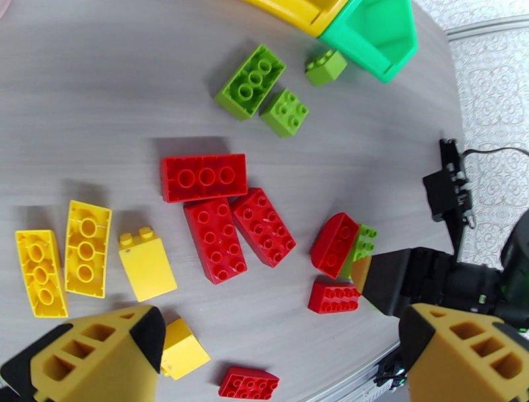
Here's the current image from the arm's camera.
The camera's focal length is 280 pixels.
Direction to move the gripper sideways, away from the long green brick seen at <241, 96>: right.
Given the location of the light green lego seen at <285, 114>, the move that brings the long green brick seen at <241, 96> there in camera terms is 3.6 cm right, 0.8 cm down and 2.4 cm forward.
